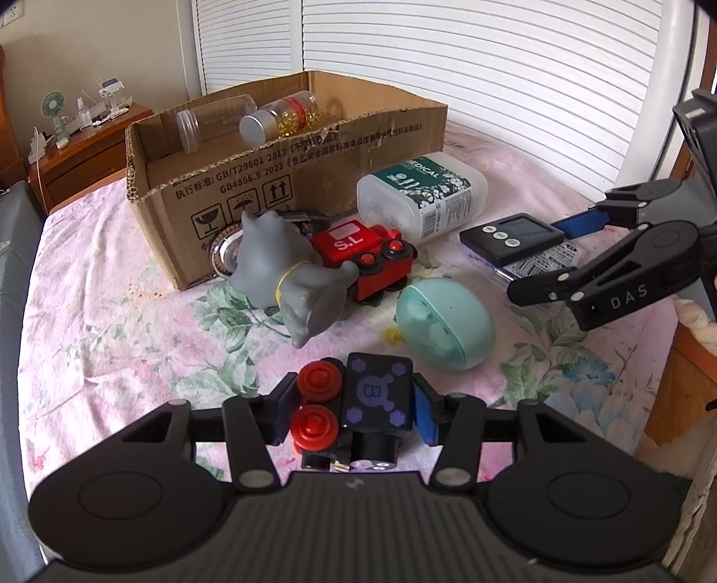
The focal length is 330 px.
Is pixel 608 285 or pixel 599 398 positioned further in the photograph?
pixel 599 398

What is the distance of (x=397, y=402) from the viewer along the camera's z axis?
12.9 centimetres

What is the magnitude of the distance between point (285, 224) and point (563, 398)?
18.1 cm

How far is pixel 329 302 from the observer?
0.540 feet

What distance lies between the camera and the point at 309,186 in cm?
21.5

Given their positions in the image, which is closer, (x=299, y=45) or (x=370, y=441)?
(x=370, y=441)

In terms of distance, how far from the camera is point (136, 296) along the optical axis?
200 mm

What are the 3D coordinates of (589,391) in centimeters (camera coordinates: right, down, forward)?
(13.8, 5.3, 15.7)

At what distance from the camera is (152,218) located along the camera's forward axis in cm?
15.7

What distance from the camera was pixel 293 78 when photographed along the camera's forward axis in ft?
1.206

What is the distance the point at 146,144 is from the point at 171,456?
15.19 inches

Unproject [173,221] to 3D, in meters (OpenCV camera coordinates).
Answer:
(-0.104, -0.046, 0.168)

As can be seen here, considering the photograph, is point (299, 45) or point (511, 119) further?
point (299, 45)

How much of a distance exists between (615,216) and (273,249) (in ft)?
0.799

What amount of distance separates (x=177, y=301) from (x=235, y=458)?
16.2cm

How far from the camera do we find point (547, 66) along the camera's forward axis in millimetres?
349

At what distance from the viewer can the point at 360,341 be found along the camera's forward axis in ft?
0.605

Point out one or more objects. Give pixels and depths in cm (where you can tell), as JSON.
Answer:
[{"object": "mint egg-shaped case", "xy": [443, 322], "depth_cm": 16.5}, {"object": "cardboard box", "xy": [251, 188], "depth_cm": 18.8}, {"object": "clear jar", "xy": [210, 121]}, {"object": "nightstand", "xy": [86, 153], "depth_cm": 69.8}, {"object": "black toy train car", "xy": [375, 400], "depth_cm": 12.9}, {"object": "grey rubber animal", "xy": [286, 276], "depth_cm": 16.4}]
